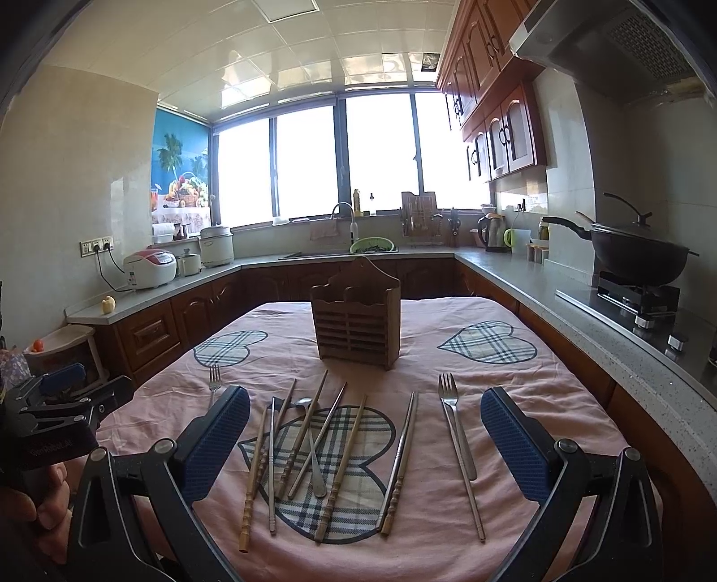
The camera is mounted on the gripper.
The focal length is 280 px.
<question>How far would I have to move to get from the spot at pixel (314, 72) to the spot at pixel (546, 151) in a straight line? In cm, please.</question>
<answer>182.9 cm.</answer>
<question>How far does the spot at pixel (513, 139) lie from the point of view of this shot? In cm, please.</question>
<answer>106.9 cm.</answer>
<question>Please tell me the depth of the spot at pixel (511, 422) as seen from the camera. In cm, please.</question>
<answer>7.9 cm.</answer>
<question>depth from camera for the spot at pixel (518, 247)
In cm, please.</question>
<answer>137.3 cm.</answer>
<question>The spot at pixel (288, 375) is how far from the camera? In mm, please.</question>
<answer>465 mm.</answer>
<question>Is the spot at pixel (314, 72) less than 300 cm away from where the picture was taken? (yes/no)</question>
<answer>Yes.</answer>
